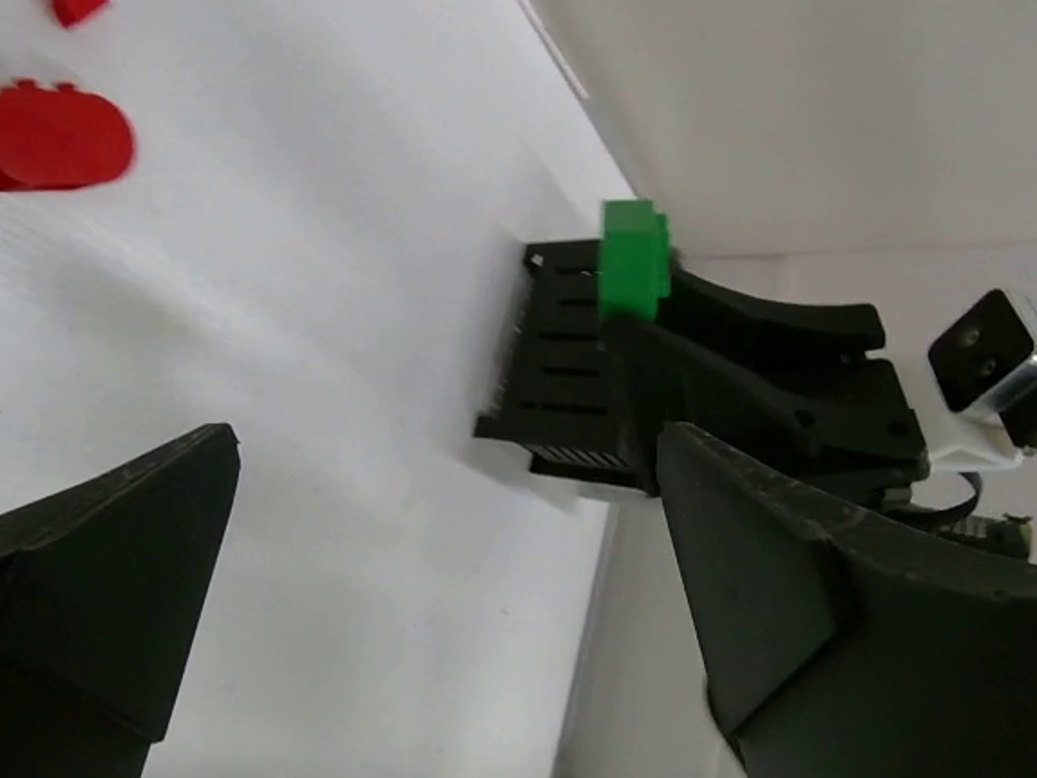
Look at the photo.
The width across the tiny green lego works out to 1 in.
Along the camera's viewing axis, the tiny green lego is 10 in out.
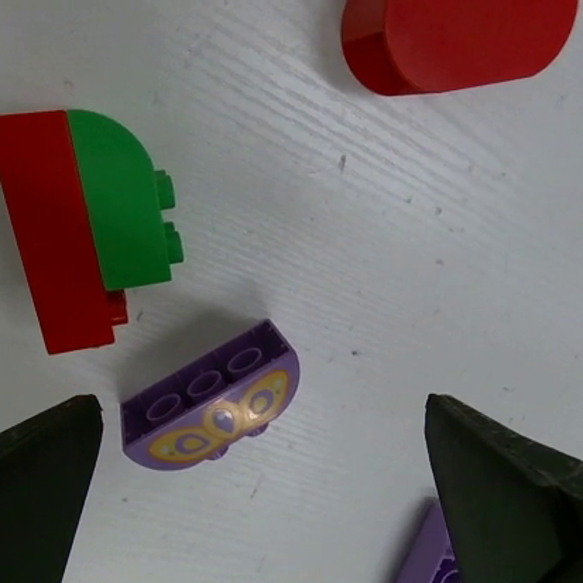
Along the camera's viewing axis, the purple lego @ column 184, row 422 is 7 in out.
